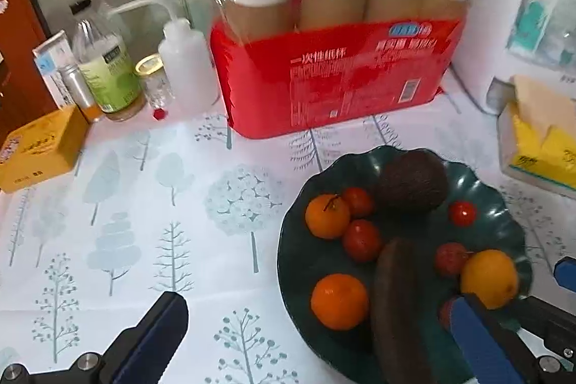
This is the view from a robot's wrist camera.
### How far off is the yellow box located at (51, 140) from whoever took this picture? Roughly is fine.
32 centimeters

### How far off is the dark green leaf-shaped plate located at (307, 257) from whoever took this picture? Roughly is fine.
27 centimeters

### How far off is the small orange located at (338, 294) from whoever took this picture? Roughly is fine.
23 centimeters

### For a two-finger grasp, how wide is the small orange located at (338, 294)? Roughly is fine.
4 centimeters

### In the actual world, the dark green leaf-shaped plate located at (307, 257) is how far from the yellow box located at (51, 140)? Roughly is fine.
39 centimeters

